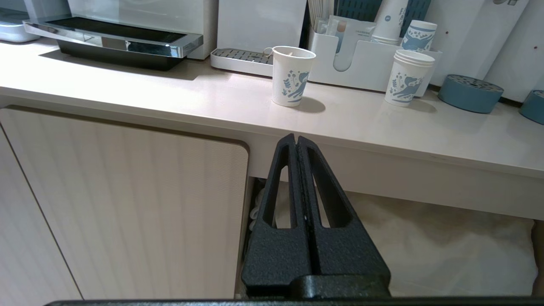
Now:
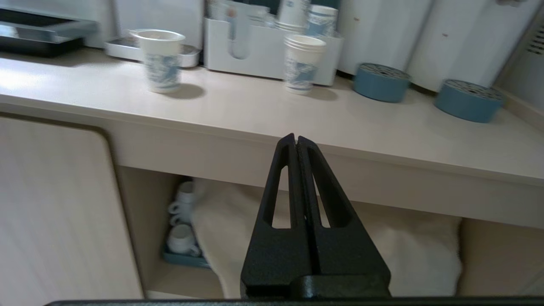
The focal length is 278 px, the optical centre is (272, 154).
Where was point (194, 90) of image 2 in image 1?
[313, 103]
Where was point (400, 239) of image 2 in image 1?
[482, 244]
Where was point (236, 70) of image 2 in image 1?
[335, 82]
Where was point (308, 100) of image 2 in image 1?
[409, 111]
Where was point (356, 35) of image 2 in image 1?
[444, 47]
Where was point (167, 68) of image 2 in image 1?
[300, 83]
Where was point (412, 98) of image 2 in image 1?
[500, 109]
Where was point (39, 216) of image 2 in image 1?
[156, 224]
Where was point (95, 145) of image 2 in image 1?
[237, 157]
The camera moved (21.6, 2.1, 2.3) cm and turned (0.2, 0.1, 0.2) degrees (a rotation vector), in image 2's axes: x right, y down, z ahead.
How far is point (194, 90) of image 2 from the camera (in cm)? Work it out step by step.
Same point in image 1: (313, 103)
Lens distortion: small
With the camera's turn undone = (313, 103) rotated by (-0.2, -0.1, -0.2) degrees = (312, 104)
Parallax in x = 312 - 194 = 118 px
Pixels from centre = 312 - 272 = 40 px
Depth = (focal length * move right - pixels from centre * move ahead) / parallax = (278 * 21.6 - 40 * 2.3) / 118 = (6004.8 - 92) / 118 = 5912.8 / 118 = 50.1 cm
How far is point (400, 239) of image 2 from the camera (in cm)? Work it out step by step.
Same point in image 1: (482, 244)
Lens distortion: small
With the camera's turn undone = (482, 244) rotated by (-0.2, -0.1, -0.2) degrees = (482, 244)
Parallax in x = 482 - 400 = 82 px
Pixels from centre = 482 - 272 = 210 px
Depth = (focal length * move right - pixels from centre * move ahead) / parallax = (278 * 21.6 - 210 * 2.3) / 82 = (6004.8 - 483) / 82 = 5521.8 / 82 = 67.3 cm
